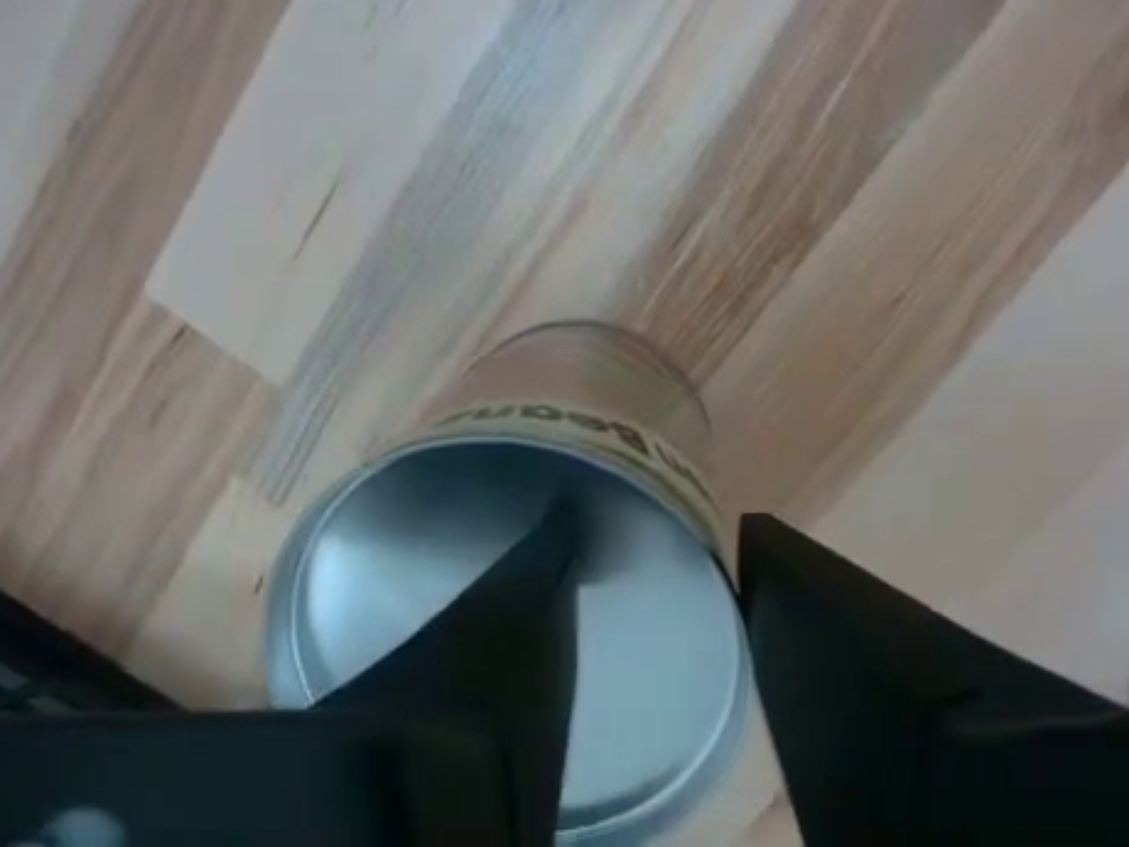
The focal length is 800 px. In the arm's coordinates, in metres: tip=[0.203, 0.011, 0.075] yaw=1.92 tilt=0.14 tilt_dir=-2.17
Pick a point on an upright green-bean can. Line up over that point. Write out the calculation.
Upright green-bean can: pixel (634, 627)
Going straight down, the gripper lands at: (658, 550)
Error right in the image: about -0.004 m
Error up in the image: about -0.007 m
Image right, in the arm's axes = (cos(yaw), sin(yaw)) = (cos(1.92), sin(1.92)) = (-0.342, 0.940)
Image up, in the arm's axes = (-sin(yaw), cos(yaw)) = (-0.940, -0.342)
Move = error right * image right + error up * image up = -0.004 * (-0.342, 0.940) + (-0.007) * (-0.940, -0.342) = (0.008, -0.001) m
Goal = tip + move = (0.203, 0.011) + (0.008, -0.001) = (0.211, 0.010) m
Length of the move = sqrt(0.008^2 + (-0.001)^2) = 0.008 m
Lined up before the move (within 0.02 m)? 0.008 < 0.02, so yes
